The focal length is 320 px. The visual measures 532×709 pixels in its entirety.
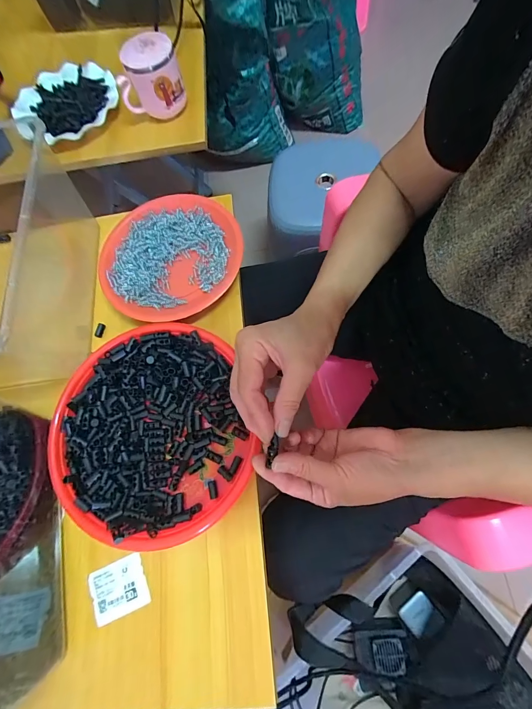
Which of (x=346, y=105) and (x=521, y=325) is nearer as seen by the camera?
(x=521, y=325)

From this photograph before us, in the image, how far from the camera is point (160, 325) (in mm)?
397

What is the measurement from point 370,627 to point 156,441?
44.2cm

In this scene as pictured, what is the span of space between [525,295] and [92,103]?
695 millimetres

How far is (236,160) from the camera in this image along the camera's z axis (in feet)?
3.70

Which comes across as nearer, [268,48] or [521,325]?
[521,325]

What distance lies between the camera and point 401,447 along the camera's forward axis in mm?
274

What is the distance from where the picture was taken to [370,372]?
580mm

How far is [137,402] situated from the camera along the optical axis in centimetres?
37.9

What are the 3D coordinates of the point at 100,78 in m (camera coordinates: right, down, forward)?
(-0.297, -0.496, 0.574)

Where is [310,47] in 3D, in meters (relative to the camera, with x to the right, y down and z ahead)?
(0.129, -0.900, 0.939)

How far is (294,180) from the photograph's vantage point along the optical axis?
776 millimetres

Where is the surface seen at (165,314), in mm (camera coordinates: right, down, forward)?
(-128, -50, 406)

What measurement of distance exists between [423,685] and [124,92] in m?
0.99

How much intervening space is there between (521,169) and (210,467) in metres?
0.37

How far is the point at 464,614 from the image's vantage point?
42.0 centimetres

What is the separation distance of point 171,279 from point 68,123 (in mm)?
363

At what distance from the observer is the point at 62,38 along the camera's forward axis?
2.251 ft

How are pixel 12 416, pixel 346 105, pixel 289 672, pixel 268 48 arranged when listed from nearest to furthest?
1. pixel 12 416
2. pixel 289 672
3. pixel 268 48
4. pixel 346 105

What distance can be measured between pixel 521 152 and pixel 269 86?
106.4 cm

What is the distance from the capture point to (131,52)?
47.2 centimetres

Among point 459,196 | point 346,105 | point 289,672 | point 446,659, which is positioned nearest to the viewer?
point 459,196

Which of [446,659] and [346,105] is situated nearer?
[446,659]
